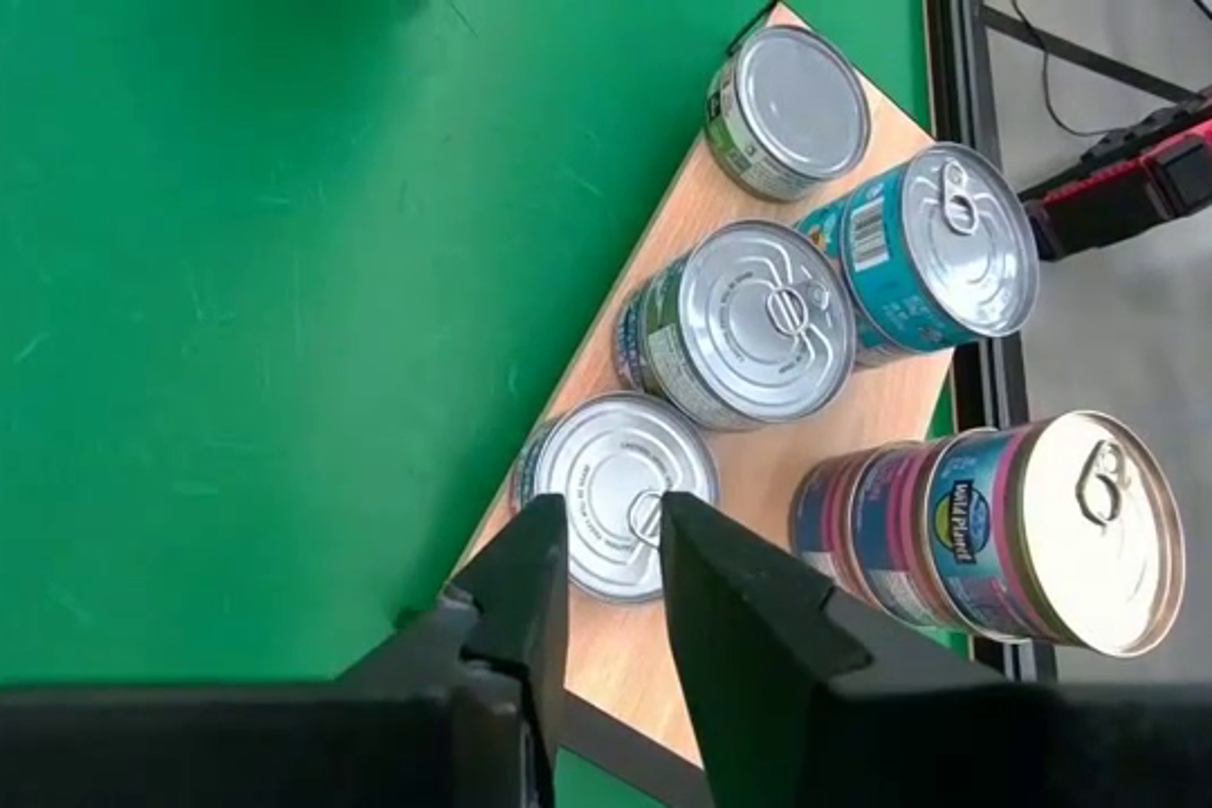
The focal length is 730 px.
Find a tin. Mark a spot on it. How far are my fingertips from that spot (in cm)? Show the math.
Where the fingertips would meet: at (606, 527), depth ~ 10.9 cm
Tin: at (788, 108), depth ~ 36.4 cm
Forward = object depth - fingertip depth = 36.4 - 10.9 = 25.5 cm
Right of the fingertips ~ 11.6 cm
Down from the fingertips ~ -16.5 cm
Straight-line distance = sqrt(forward**2 + right**2 + down**2) = sqrt(25.5**2 + 11.6**2 + (-16.5)**2) = 32.5 cm
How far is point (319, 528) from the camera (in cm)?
32.1
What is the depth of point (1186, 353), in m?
2.102
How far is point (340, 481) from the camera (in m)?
0.327
